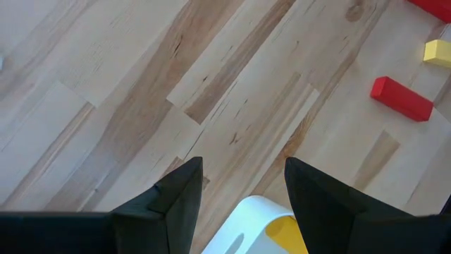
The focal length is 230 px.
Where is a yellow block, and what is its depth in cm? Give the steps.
Location: (437, 49)
Edges: (437, 64), (440, 40)
Apparent span = √((440 − 437)² + (64 − 40)²) = 24 px
True span ≈ 2.9 cm
Depth = focal length × true span / apparent span = 230 × 2.9 / 24 = 27.8 cm
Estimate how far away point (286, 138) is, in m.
0.258
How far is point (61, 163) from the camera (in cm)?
21.5
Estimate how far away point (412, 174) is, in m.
0.289
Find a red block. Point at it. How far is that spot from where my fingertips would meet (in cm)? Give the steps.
Where the fingertips would meet: at (248, 169), depth ≈ 11.0 cm
Red block: at (390, 92), depth ≈ 26.6 cm
Ahead = object depth − fingertip depth = 26.6 − 11.0 = 15.6 cm
Right of the fingertips ≈ 18.3 cm
Down from the fingertips ≈ -6.2 cm
Total distance = √(ahead² + right² + down²) = √(15.6² + 18.3² + (-6.2)²) = 24.8 cm
